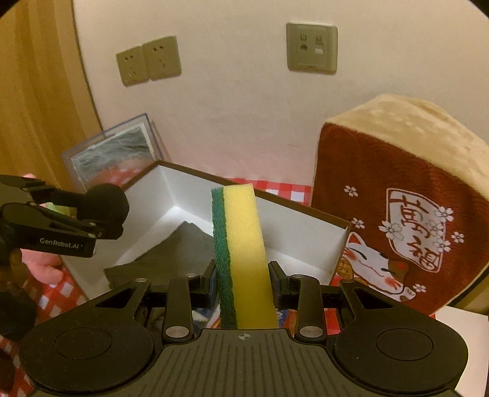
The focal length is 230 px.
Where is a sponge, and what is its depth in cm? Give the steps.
Pixel: (243, 276)
Edges: (215, 260), (265, 255)
Apparent size = √((265 − 215)² + (260 − 255)²) = 50 px
True size ≈ 2.9 cm
Depth = focal length × true size / apparent size = 230 × 2.9 / 50 = 13.3 cm
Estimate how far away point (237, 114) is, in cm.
43.4
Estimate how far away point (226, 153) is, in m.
0.506
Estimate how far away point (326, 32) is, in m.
0.271
